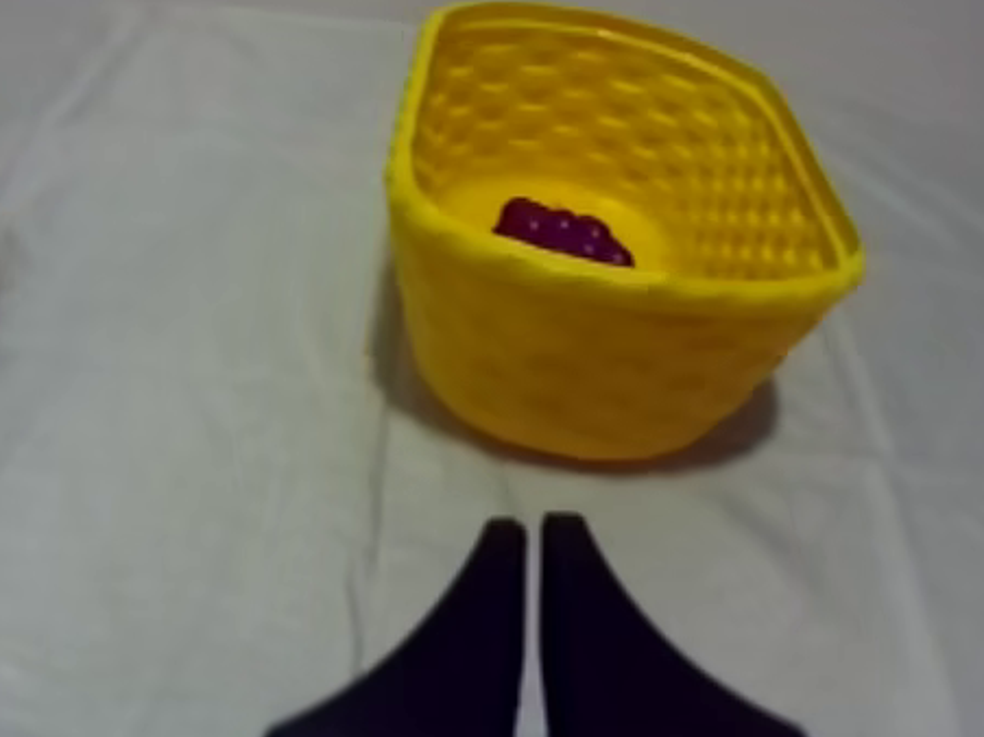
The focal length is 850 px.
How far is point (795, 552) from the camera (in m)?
0.333
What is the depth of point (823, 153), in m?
0.598
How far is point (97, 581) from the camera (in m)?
0.255
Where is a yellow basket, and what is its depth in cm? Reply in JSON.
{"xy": [577, 112], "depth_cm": 44.7}
